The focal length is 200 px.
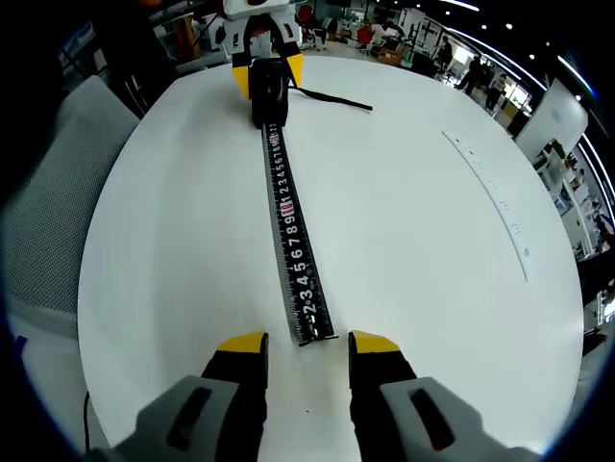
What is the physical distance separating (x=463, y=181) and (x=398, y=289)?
0.658ft

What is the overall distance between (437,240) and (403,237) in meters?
0.041

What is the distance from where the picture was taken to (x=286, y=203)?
16.0cm

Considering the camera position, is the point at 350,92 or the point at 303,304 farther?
the point at 350,92

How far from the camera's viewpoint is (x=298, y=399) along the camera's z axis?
105 mm

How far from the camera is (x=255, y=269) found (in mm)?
145

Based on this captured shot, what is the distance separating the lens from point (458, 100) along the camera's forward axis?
44.7cm

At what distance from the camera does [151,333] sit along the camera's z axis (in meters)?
0.111

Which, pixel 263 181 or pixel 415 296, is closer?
pixel 415 296

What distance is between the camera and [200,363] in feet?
0.357

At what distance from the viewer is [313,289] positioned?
12.9 cm

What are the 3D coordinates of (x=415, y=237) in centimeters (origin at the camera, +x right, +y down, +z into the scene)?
(9.6, 0.0, 16.9)

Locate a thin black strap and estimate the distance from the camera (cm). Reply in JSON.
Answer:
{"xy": [332, 99], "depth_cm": 26.6}

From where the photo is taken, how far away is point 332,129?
0.230 metres

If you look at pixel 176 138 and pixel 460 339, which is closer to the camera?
pixel 460 339

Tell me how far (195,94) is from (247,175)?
0.970ft

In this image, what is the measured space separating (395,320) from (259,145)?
8.51 inches

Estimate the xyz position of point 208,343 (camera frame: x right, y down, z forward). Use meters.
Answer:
(-0.072, 0.075, 0.117)
